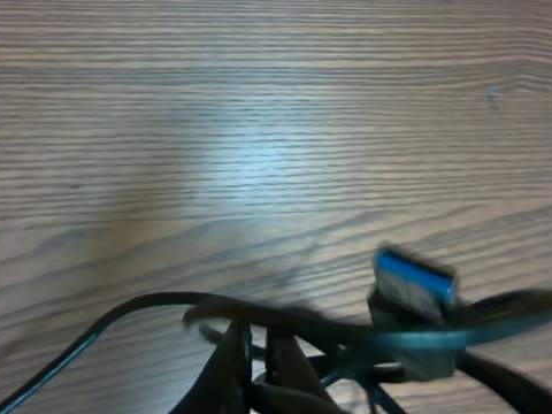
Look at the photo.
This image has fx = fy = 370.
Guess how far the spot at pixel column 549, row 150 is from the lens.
Around 27.9 cm
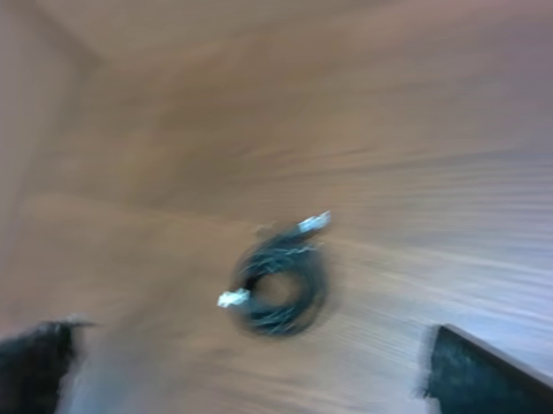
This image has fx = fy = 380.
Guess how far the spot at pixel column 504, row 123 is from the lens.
Around 39.8 cm
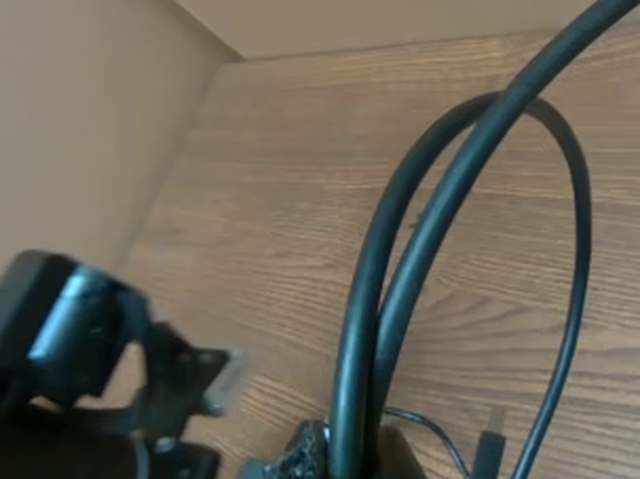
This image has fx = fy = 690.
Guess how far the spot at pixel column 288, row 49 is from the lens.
Around 86.5 cm
